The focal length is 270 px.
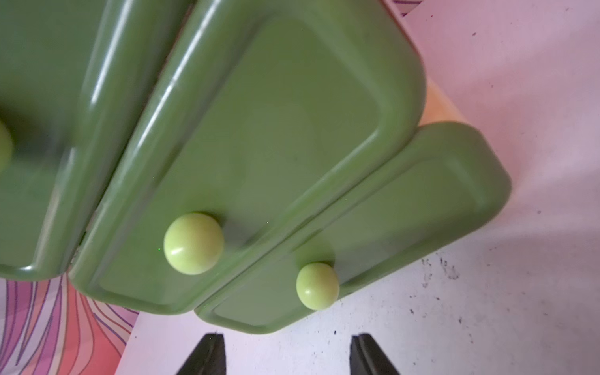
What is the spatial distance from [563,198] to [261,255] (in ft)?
0.459

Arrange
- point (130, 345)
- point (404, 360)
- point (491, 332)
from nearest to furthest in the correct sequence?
1. point (491, 332)
2. point (404, 360)
3. point (130, 345)

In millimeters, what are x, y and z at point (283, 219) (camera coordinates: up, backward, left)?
(-13, -116, 7)

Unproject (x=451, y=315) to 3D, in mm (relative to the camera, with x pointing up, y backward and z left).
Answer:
(-59, -131, -75)

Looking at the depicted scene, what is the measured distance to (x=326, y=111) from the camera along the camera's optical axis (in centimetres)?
8.2

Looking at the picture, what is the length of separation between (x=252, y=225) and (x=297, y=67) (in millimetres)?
69

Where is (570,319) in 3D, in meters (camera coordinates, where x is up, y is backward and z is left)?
(-0.047, -0.101, -0.102)

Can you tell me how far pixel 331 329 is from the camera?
0.589 feet

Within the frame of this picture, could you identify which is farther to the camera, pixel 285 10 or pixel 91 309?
pixel 91 309

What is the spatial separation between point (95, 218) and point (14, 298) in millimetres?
665

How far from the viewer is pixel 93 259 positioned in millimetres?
125

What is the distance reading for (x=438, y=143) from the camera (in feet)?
0.312

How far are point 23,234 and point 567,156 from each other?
24.4cm

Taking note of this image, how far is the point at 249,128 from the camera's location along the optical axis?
0.085 metres

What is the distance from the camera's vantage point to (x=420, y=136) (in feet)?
0.304

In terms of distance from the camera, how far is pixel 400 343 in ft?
0.466

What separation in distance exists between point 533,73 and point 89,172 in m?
0.224

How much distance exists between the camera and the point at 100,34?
0.070 meters

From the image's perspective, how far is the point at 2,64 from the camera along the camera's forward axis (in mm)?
71

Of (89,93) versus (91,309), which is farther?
(91,309)

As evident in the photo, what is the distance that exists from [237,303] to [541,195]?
17.3 cm

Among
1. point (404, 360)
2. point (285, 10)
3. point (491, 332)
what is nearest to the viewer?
point (285, 10)

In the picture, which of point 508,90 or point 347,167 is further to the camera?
point 508,90
